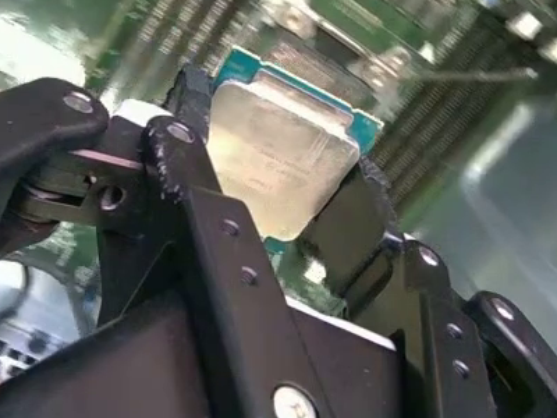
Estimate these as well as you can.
i need the depth for pixel 339,286
[A] 28 centimetres
[B] 13 centimetres
B
Work out whether the cpu at 286,153 or pixel 142,269 is the more distant one.
[A] the cpu at 286,153
[B] pixel 142,269
A
the camera and pixel 56,140 more than 3.9 centimetres apart?
[A] Yes
[B] No
A
am i right that pixel 75,179 is further from camera than pixel 38,52
[A] Yes
[B] No
B
Camera-to-pixel 393,283 range?
[A] 17 centimetres
[B] 11 centimetres
B
does pixel 365,271 exceed 5.2 centimetres in distance from the camera
[A] Yes
[B] No
A
